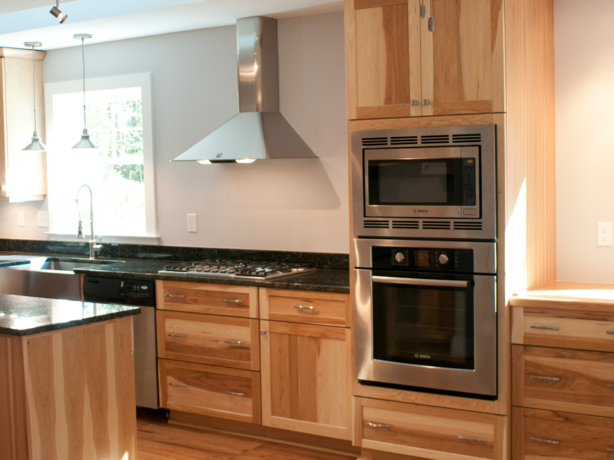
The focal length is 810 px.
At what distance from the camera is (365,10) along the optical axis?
381 centimetres

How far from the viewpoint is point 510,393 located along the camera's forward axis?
3.62 m

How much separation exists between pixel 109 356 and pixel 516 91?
2.13 m

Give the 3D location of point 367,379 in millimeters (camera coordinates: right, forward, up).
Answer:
(291, 3920, -721)

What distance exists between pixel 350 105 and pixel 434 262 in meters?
0.86

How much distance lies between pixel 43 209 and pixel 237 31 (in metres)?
2.25

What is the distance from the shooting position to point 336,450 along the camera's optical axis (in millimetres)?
4198

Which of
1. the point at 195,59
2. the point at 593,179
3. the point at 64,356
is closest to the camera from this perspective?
the point at 64,356

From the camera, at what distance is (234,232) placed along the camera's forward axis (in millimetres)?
5104

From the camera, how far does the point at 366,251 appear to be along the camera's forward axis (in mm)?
3884

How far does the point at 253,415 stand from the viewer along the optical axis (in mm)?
4349

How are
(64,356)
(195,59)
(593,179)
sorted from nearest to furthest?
(64,356)
(593,179)
(195,59)

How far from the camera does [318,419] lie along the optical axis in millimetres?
4147

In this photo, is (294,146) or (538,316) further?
(294,146)

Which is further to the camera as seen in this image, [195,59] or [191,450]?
[195,59]

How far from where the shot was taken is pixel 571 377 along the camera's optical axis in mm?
3516

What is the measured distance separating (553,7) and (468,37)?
0.78 meters

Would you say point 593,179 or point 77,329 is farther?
point 593,179

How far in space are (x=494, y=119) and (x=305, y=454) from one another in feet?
6.37

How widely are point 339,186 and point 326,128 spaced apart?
0.35 metres

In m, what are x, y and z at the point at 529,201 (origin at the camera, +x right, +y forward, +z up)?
(1.04, 3.78, 0.14)

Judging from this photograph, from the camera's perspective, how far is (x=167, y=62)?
528 cm

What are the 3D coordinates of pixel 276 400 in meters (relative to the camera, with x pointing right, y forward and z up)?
(-0.16, 4.26, -0.89)
